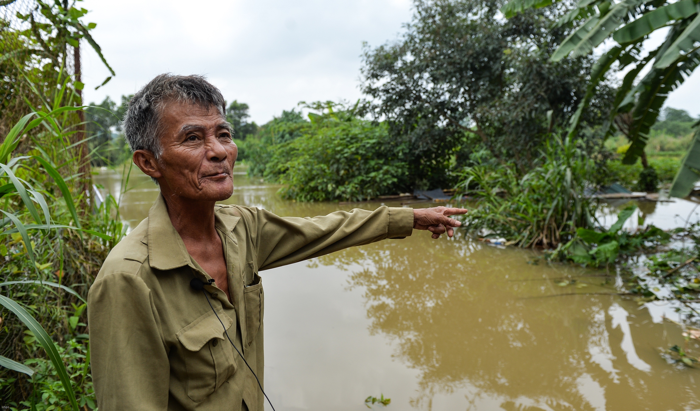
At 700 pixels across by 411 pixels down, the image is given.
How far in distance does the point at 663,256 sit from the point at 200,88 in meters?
4.51

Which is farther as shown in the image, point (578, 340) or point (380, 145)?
point (380, 145)

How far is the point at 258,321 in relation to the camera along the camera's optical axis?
1328 millimetres

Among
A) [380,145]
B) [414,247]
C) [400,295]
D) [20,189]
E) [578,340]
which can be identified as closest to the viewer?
[20,189]

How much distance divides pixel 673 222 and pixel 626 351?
5.07m

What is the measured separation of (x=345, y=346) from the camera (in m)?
3.05

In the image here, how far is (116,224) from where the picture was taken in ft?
9.37

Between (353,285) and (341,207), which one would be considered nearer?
(353,285)

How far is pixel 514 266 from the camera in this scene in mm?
4742

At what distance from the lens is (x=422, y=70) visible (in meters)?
9.73

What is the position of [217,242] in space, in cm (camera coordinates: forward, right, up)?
(131, -39, -11)

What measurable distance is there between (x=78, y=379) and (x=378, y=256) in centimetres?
373

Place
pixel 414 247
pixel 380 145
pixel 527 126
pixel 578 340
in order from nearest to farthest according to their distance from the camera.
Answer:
pixel 578 340, pixel 414 247, pixel 527 126, pixel 380 145

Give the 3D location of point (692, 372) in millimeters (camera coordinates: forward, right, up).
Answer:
(2609, 2018, -982)

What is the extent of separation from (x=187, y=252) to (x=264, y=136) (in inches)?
748

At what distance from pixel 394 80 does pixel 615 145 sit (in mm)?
18501

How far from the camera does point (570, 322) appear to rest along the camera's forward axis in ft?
11.0

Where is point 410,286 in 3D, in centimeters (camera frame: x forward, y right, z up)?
(427, 58, -78)

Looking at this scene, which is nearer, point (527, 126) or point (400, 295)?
point (400, 295)

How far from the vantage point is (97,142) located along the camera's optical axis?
3797 mm

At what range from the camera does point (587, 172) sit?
4965 mm

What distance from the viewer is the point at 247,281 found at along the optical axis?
1.35 metres

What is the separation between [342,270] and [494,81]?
6500 millimetres
